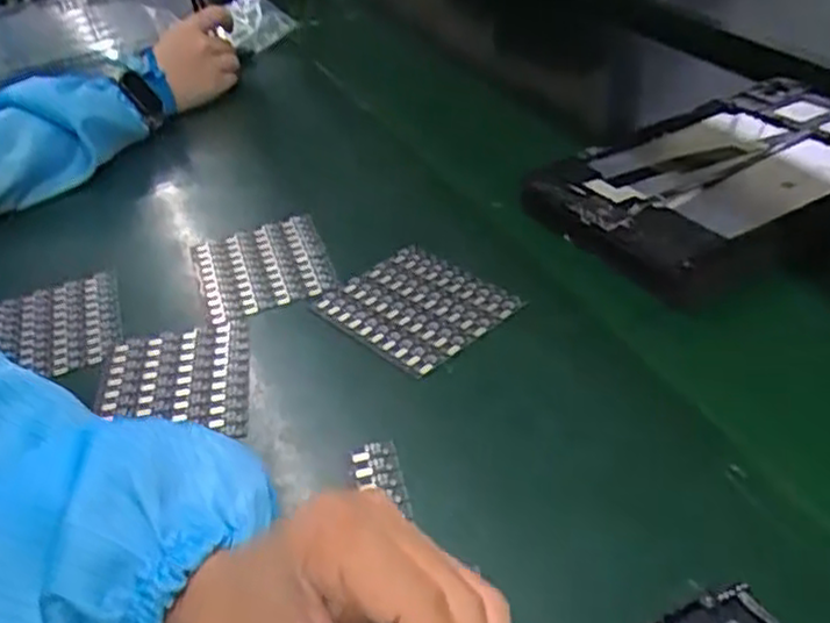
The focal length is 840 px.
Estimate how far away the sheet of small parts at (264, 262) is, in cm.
56.2
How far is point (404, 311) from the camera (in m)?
0.499
